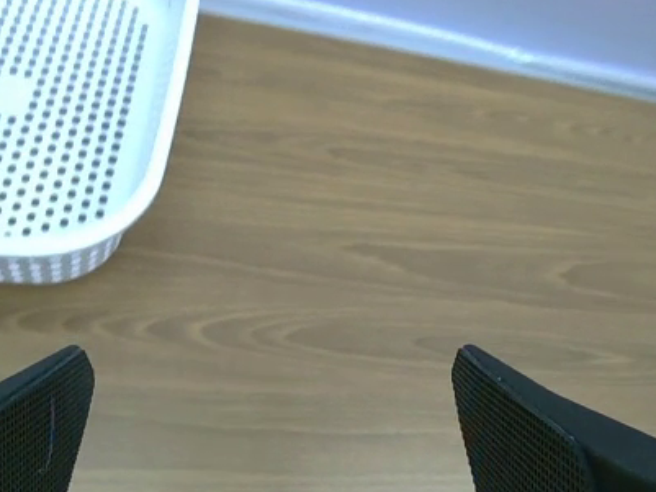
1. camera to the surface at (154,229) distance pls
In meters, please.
Approx. 0.444 m
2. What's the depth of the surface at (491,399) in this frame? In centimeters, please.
Approx. 12.5 cm
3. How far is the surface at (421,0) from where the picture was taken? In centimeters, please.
Approx. 64.7 cm
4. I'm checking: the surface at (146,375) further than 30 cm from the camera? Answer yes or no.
Yes
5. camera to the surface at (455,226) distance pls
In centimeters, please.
Approx. 53.1 cm
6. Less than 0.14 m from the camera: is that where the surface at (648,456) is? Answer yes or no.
Yes
